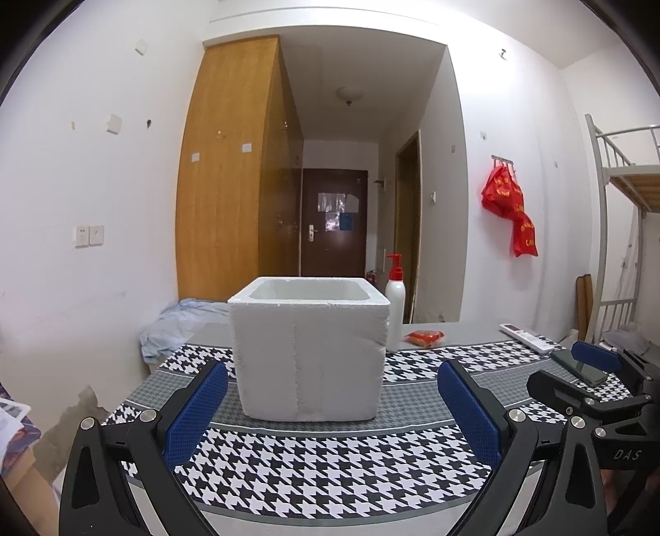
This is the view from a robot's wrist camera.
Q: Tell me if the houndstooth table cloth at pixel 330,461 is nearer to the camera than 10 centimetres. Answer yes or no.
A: No
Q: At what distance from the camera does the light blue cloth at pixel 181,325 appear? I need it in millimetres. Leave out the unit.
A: 1183
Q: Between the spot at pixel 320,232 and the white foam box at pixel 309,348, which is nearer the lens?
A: white foam box at pixel 309,348
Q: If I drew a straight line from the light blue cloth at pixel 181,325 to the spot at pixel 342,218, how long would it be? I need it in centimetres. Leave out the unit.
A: 316.1
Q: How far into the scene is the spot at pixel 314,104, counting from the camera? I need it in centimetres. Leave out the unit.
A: 242.1
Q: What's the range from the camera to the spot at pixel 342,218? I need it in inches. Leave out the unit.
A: 153.5
